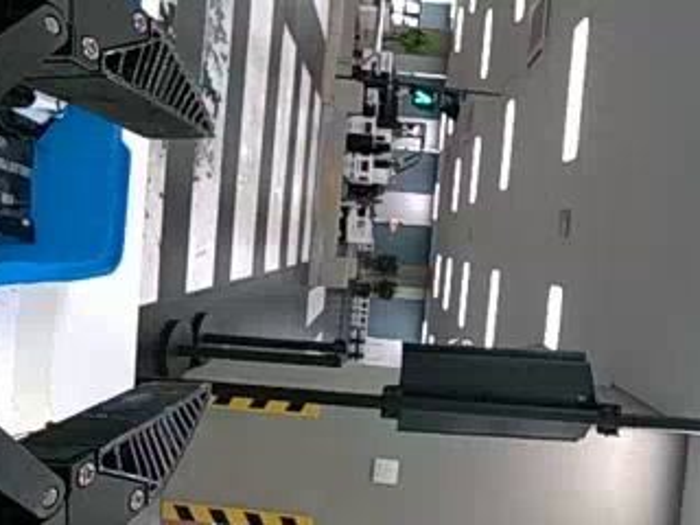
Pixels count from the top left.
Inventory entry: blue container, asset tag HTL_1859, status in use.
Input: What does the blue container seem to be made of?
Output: It seems to be made of plastic.
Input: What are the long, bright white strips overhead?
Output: Ceiling lights
Input: Estimate how far from the lens the point at (364, 486) is. Report lengths in cm. No need to be exact. Number only.
Output: 240
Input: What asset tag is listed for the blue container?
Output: The asset tag listed is HTL_1859.
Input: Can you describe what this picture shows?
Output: It is a sideways view of a large indoor space with a striped floor, rows of ceiling lights and equipment in the background, seen past two black gripper fingers with a blue container on a white surface nearby.
Input: Compared to the spot at (7, 173), how much farther from the lens is the point at (637, 197) (cm)? No need to be exact. Number only.
Output: 258
